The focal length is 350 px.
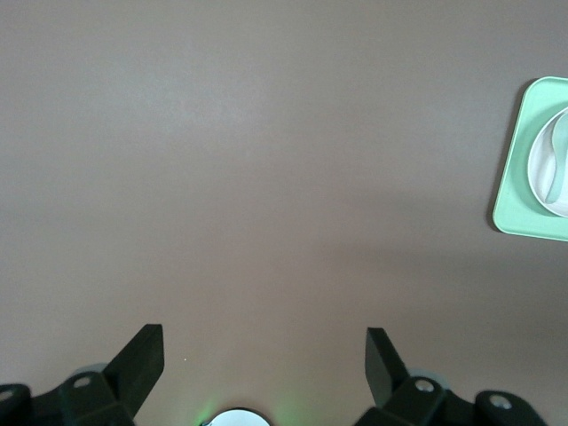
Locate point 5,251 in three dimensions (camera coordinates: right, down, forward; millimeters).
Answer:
(-545, 67, 662)

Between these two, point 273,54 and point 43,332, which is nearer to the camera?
point 273,54

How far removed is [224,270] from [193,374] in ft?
0.777

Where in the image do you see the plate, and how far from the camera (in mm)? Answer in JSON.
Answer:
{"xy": [542, 174], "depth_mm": 577}

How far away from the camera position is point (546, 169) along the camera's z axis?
0.576 m

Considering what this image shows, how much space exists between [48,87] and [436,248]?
29.47 inches

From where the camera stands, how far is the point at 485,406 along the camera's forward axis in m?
0.094

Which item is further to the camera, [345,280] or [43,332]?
[43,332]

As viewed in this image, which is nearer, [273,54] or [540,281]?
[273,54]

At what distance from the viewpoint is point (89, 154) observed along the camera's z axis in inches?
24.35

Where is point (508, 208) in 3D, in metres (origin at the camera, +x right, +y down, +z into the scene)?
(0.392, -0.015, 0.602)

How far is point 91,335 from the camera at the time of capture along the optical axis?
69.1 centimetres

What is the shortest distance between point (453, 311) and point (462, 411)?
2.045 feet

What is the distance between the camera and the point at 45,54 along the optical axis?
0.587 metres

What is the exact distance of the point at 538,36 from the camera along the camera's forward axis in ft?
1.811

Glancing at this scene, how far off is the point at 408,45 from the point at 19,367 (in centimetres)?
97.5

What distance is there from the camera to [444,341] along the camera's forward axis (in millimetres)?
663

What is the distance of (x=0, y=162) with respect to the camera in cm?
62.7
